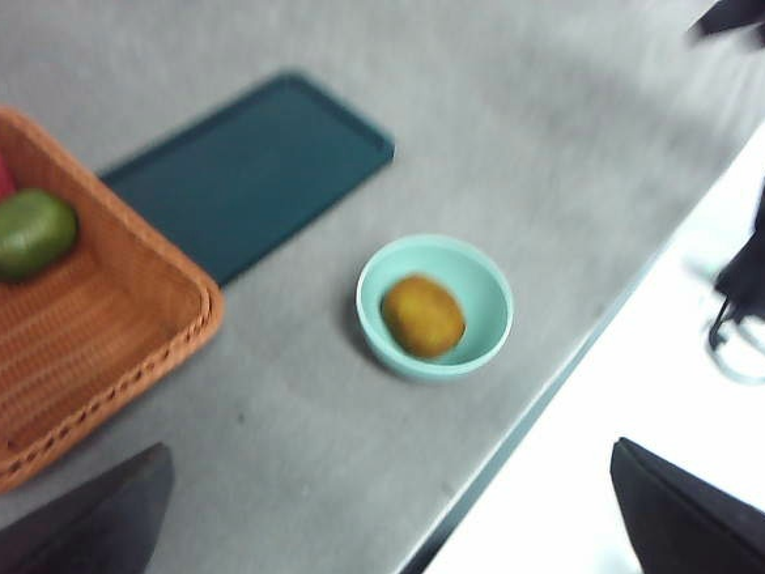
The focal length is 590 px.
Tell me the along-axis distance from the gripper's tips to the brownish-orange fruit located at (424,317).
12.7 in

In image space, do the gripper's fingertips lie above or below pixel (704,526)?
Above

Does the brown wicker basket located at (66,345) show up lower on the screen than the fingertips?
No

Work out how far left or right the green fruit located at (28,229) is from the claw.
Left by 10.5 in

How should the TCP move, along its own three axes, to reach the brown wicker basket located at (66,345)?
Left by 9.5 in; down by 4.1 in; forward by 11.7 in

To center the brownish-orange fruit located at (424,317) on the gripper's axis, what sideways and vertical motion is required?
Right by 0.9 in; down by 3.6 in

